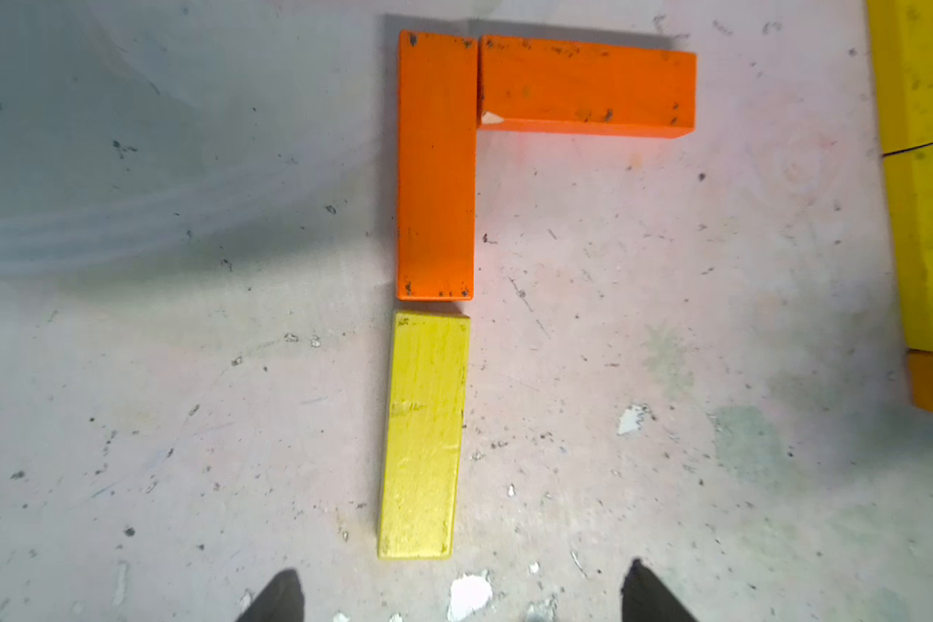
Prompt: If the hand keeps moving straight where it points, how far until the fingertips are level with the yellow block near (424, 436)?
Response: Approximately 0.077 m.

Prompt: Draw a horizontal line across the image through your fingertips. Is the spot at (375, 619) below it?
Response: Yes.

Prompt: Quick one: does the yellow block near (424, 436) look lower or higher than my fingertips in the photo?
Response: Higher.

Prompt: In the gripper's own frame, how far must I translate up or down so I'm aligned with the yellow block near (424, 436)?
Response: Down: 0.036 m.

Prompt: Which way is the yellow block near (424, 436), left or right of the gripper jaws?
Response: Left.

